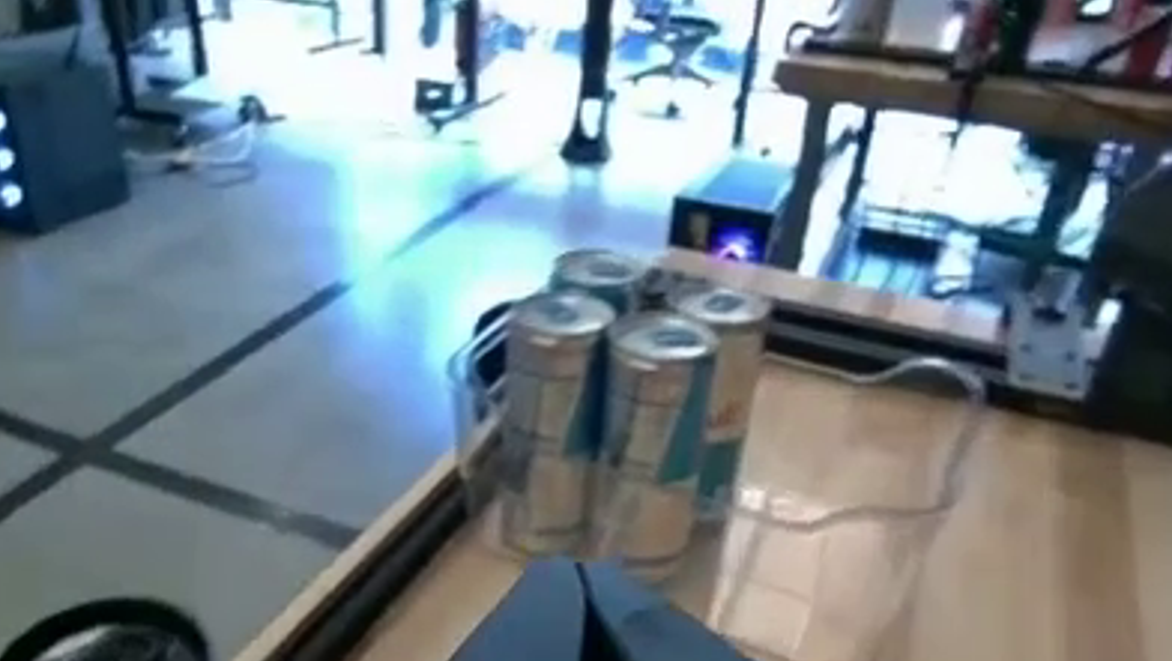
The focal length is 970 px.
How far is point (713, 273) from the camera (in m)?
0.91
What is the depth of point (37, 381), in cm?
237.0
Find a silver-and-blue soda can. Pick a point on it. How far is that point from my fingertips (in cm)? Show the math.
Where the fingertips would meet: at (578, 610), depth ≈ 11.0 cm
Silver-and-blue soda can: at (560, 321), depth ≈ 48.5 cm
Ahead = object depth - fingertip depth = 48.5 - 11.0 = 37.5 cm
Right of the fingertips ≈ 2.6 cm
Down from the fingertips ≈ -7.9 cm
Distance = √(ahead² + right² + down²) = √(37.5² + 2.6² + (-7.9)²) = 38.4 cm
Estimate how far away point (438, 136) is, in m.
4.32
